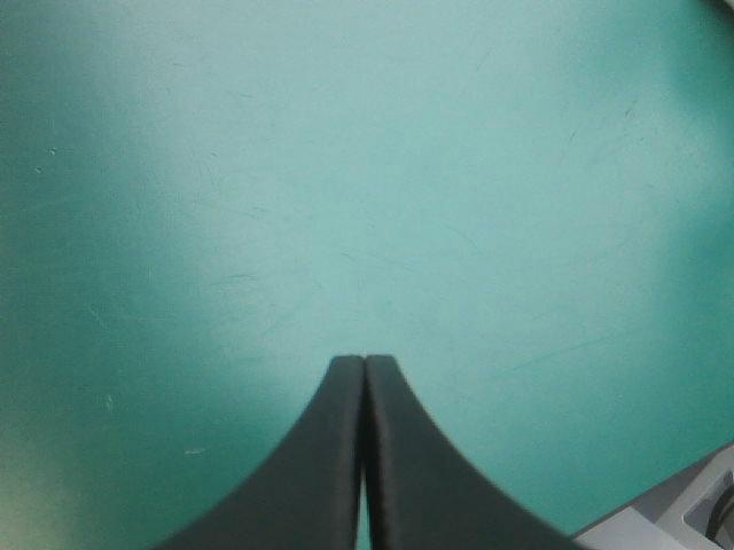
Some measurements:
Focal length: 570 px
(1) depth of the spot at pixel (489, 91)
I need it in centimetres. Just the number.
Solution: 39.0
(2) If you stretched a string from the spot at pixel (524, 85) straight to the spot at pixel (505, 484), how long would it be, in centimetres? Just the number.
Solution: 26.0
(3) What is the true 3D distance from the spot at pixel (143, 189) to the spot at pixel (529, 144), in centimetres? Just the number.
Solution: 24.9
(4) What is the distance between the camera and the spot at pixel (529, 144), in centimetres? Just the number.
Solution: 38.5
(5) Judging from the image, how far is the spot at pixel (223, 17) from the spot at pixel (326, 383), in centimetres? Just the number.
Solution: 32.4
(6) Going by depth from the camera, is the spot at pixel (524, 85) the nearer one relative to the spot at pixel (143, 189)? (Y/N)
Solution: N
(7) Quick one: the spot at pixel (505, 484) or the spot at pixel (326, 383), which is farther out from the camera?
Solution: spot at pixel (505, 484)
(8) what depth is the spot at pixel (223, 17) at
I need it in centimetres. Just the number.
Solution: 36.5
